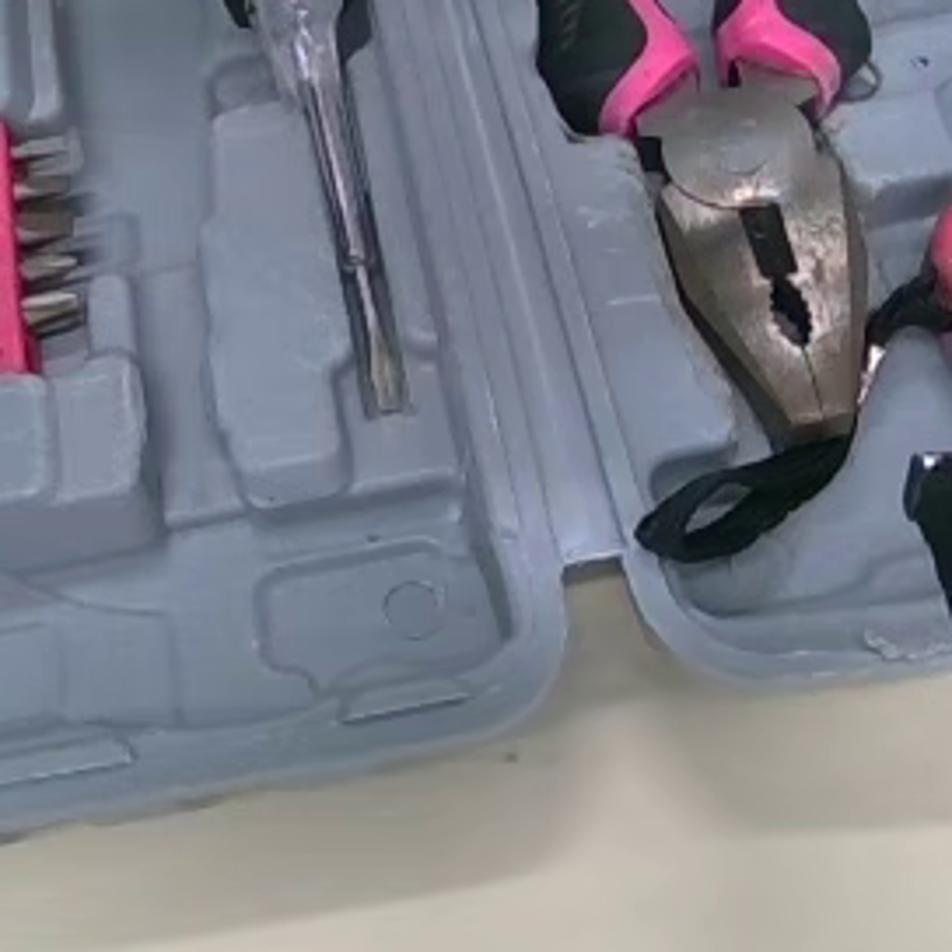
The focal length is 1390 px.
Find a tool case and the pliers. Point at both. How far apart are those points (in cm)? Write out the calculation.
Tool case: pixel (250, 582), depth ~ 19.1 cm
Pliers: pixel (754, 197), depth ~ 19.7 cm
Offset across the image ~ 8.9 cm
Depth offset = 19.7 - 19.1 = 0.6 cm
Total distance = sqrt(offset across the image**2 + depth offset**2) = sqrt(8.9**2 + 0.6**2) = 8.9 cm
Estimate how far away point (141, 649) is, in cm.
19.0
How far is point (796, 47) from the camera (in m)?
0.20
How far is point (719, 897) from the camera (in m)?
0.17
